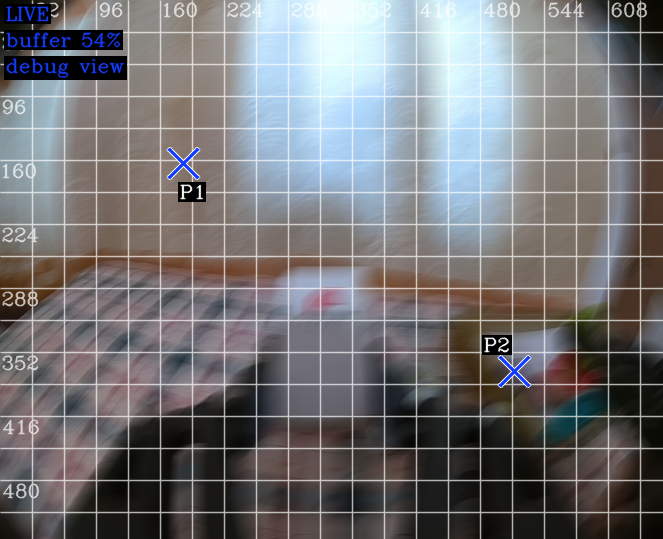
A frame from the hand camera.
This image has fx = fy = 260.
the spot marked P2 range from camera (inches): 7.7
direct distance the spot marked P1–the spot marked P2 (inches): 19.6
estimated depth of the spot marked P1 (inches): 12.0
